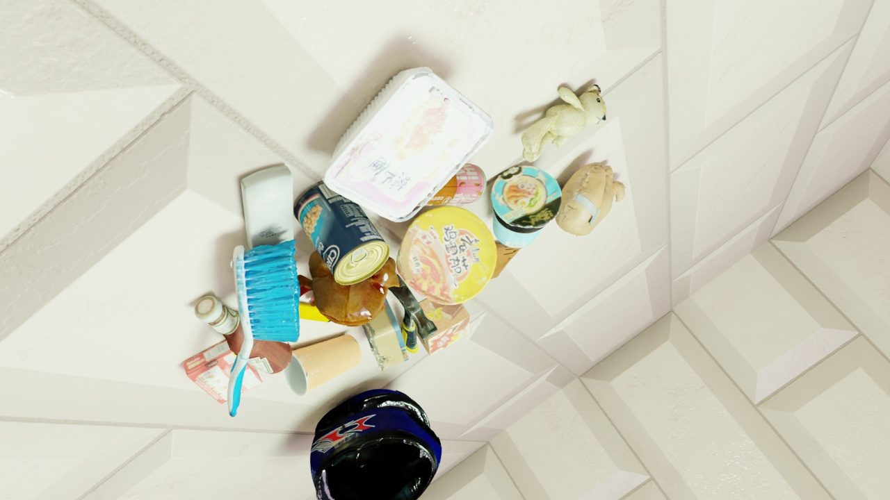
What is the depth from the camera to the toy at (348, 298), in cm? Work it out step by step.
Opposite edges: (299, 283), (399, 283)
Actual span parallel to the image plane ≈ 14.1 cm
Span in pixels = 399 − 299 = 100 px
Focal length ≈ 640 px
Depth = focal length × actual span ÷ span in pixels = 640 × 14.1 ÷ 100 = 90.2 cm
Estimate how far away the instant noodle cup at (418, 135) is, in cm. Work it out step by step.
Opposite edges: (453, 87), (356, 203)
Actual span parallel to the image plane ≈ 17.3 cm
Span in pixels = √((453 − 356)² + (203 − 87)²) = 151 px
Depth = focal length × actual span ÷ span in pixels = 640 × 17.3 ÷ 151 = 73.3 cm
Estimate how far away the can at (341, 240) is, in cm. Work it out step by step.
Opposite edges: (313, 185), (371, 276)
Actual span parallel to the image plane ≈ 13.2 cm
Span in pixels = √((371 − 313)² + (276 − 185)²) = 108 px
Depth = focal length × actual span ÷ span in pixels = 640 × 13.2 ÷ 108 = 78.2 cm
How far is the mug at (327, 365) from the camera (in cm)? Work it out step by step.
Opposite edges: (286, 378), (357, 341)
Actual span parallel to the image plane ≈ 14.0 cm
Span in pixels = √((357 − 286)² + (378 − 341)²) = 80 px
Depth = focal length × actual span ÷ span in pixels = 640 × 14.0 ÷ 80 = 112.0 cm
